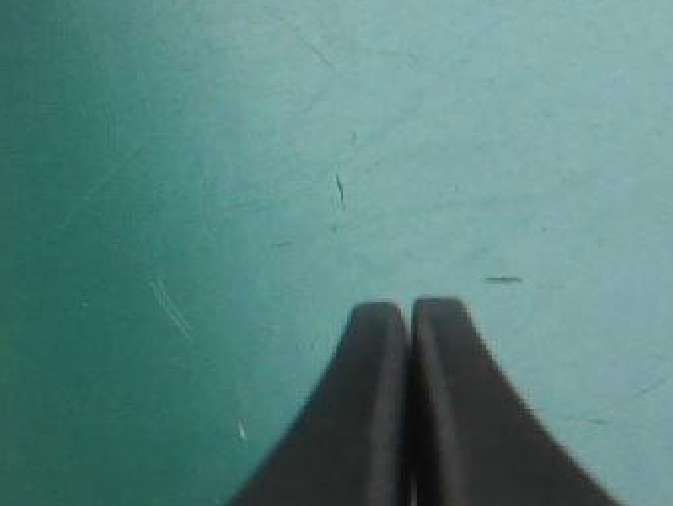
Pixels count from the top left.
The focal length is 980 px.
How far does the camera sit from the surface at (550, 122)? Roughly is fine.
Approximately 28 cm
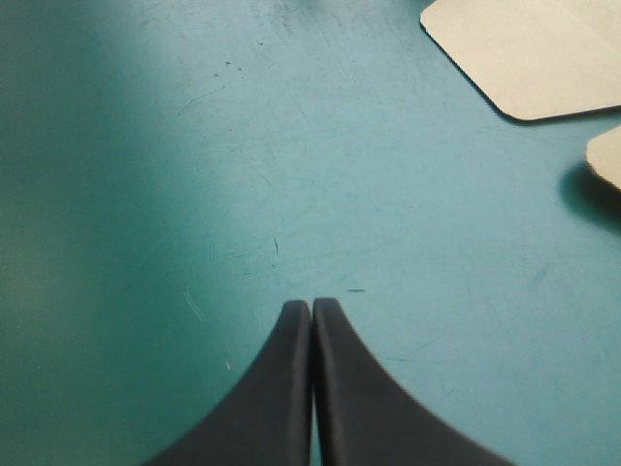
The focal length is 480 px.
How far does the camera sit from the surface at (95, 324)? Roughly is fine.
Approximately 25 cm
